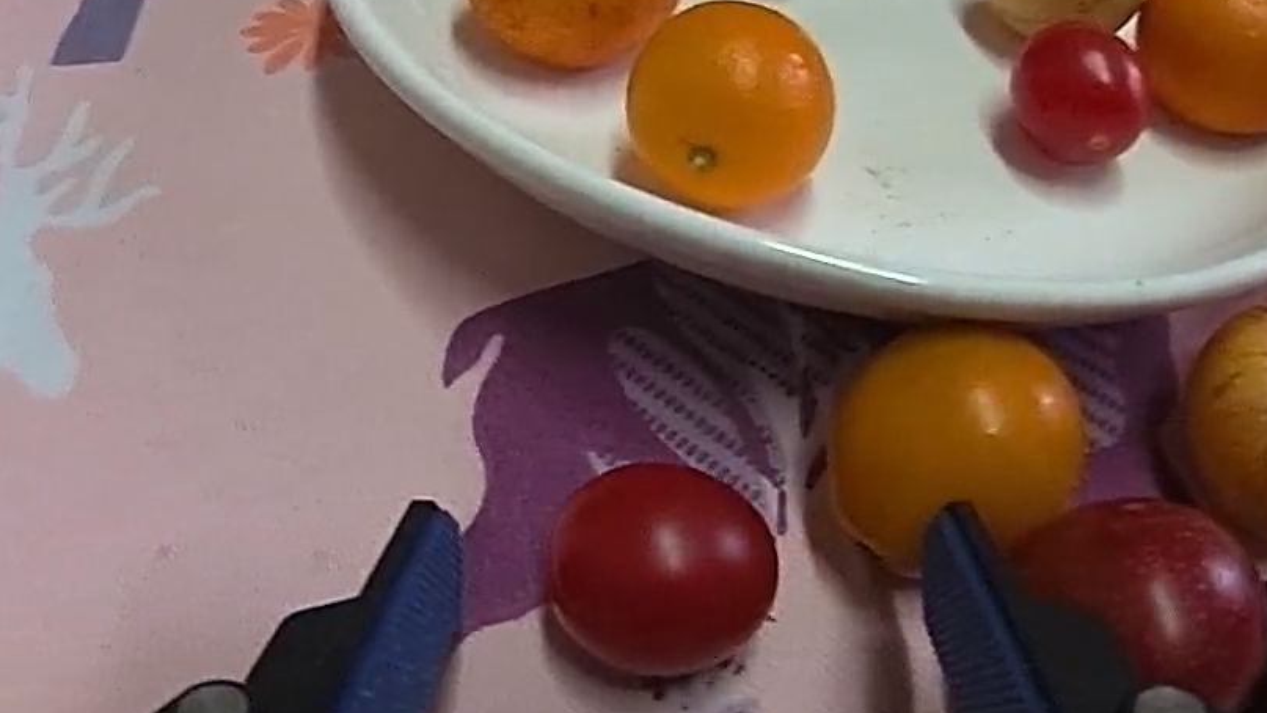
how far between the pink printed worktop located at column 76, row 351 and the glossy round red tomato located at column 664, row 566
Use millimeters. 120 mm
Verify: width of the glossy round red tomato located at column 664, row 566 > 10 mm? yes
In terms of distance to the camera, which is greater: the pink printed worktop located at column 76, row 351 or the glossy round red tomato located at column 664, row 566? the pink printed worktop
